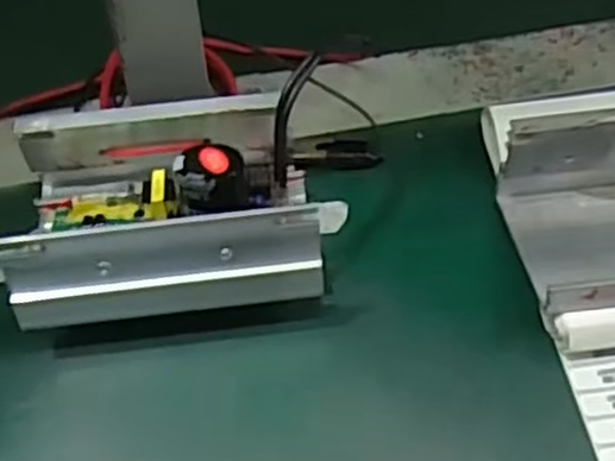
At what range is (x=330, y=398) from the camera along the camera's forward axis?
35.1cm

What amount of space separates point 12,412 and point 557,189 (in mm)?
275

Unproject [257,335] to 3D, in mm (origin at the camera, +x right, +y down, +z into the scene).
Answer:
(-23, 48, 373)

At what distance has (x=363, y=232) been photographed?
405 mm

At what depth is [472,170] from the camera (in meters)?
0.422

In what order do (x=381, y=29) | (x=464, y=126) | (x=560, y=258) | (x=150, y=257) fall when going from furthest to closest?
(x=381, y=29), (x=464, y=126), (x=560, y=258), (x=150, y=257)

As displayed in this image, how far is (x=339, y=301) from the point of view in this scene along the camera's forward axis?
382mm

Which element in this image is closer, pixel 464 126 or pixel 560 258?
pixel 560 258

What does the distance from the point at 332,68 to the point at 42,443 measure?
0.826 feet

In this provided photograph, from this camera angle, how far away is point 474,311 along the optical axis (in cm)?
37.6

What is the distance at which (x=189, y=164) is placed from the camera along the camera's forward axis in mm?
347

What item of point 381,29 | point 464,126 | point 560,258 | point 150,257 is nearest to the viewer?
point 150,257

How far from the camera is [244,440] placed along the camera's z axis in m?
0.342

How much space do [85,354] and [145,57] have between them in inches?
5.51

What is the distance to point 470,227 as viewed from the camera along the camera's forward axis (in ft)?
1.323

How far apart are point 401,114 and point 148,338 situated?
181mm

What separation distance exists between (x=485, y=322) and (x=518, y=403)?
0.039m

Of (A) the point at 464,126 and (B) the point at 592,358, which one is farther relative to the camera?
(A) the point at 464,126

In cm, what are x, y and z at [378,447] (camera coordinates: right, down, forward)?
(2.9, 8.8, 33.7)

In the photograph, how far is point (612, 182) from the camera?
1.345 feet

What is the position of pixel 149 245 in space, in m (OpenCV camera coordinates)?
(-0.065, 0.006, 0.336)

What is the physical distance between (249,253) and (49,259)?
81 mm

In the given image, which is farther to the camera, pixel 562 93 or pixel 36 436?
pixel 562 93
